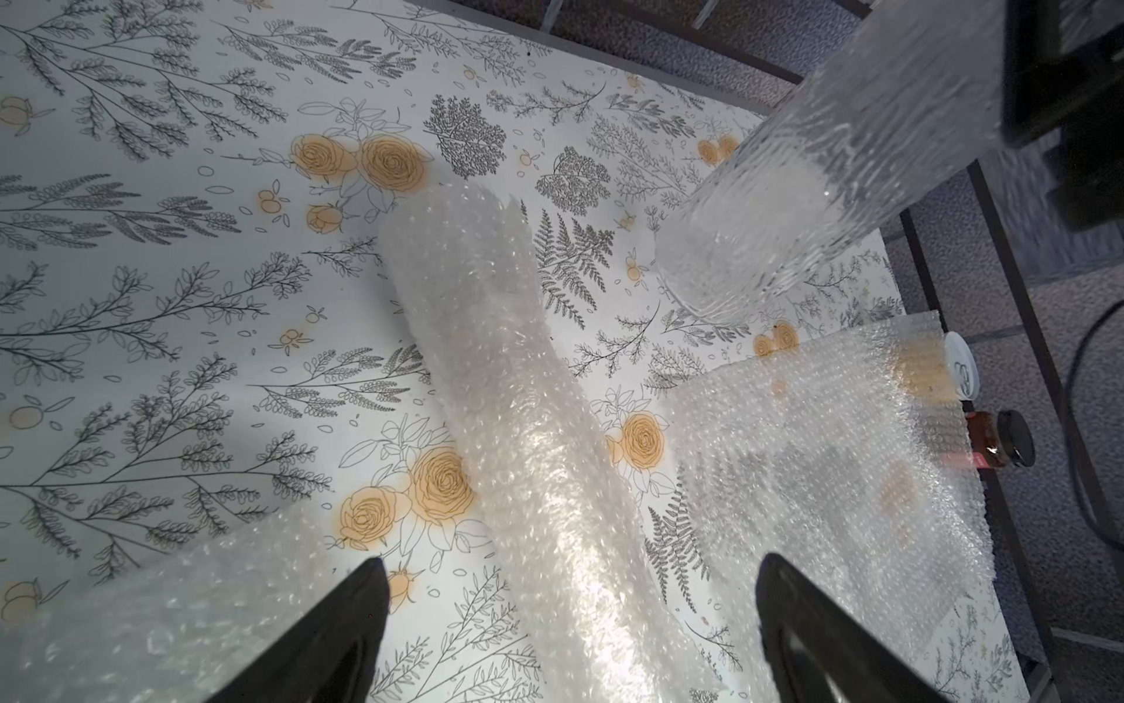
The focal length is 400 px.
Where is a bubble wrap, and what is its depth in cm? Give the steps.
Position in the image: (614, 650)
Edge pixels: (469, 480), (598, 427)
Size in pixels = sqrt((598 - 469)**2 + (480 - 427)**2) = 139 px
Actual size ~ 7.2 cm
Depth = focal length * actual size / size in pixels = 400 * 7.2 / 139 = 20.7 cm
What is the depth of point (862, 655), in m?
0.065
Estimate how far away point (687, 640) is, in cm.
22.7
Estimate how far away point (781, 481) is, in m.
0.358
